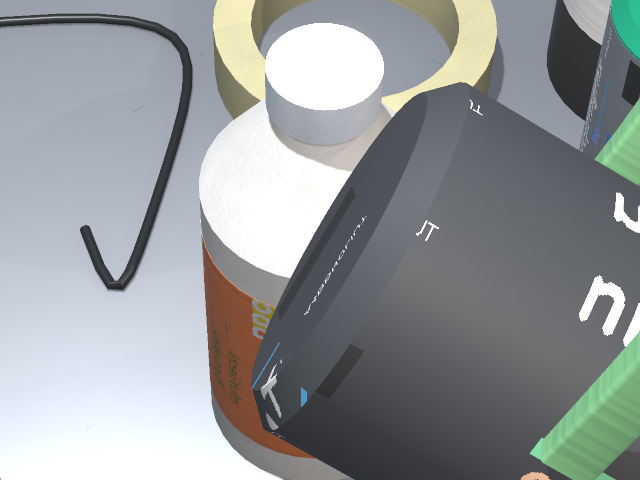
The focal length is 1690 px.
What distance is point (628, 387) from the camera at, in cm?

29.4 cm

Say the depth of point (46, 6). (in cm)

65.2 cm

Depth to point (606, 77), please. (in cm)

48.3 cm

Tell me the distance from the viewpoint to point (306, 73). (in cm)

42.5 cm

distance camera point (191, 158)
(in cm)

60.7 cm

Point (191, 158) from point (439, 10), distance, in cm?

11.3 cm

